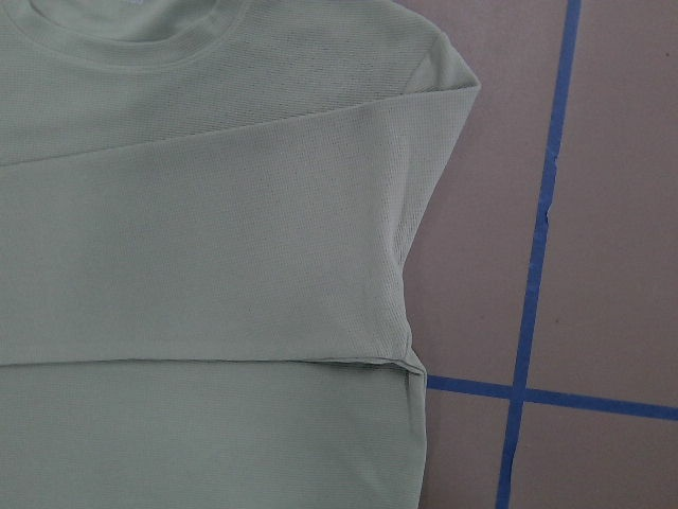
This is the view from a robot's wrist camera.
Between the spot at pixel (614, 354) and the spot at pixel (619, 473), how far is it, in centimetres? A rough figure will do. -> roughly 9 cm
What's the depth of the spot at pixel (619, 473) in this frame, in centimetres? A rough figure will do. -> roughly 36 cm
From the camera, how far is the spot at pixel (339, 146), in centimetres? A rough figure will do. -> roughly 36 cm
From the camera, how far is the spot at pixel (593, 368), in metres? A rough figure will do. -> roughly 0.36 m
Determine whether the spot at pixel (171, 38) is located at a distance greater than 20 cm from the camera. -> yes
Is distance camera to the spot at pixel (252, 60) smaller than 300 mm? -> no
